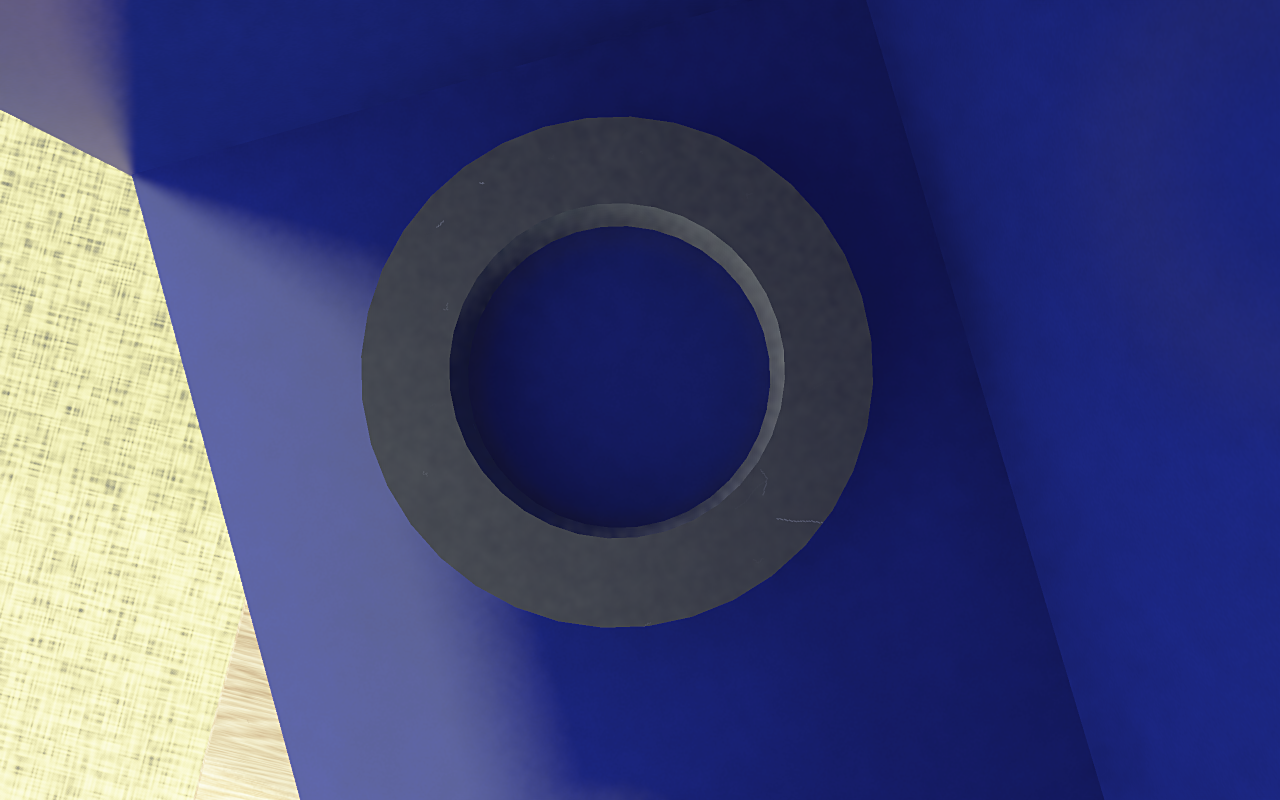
The surface at (542, 463) — depth? approx. 239 millimetres
What's the camera depth reading for the surface at (673, 696)? approx. 237 millimetres
Need depth of the surface at (1015, 652) from the camera. approx. 238 millimetres
the depth at the surface at (849, 105)? approx. 242 millimetres
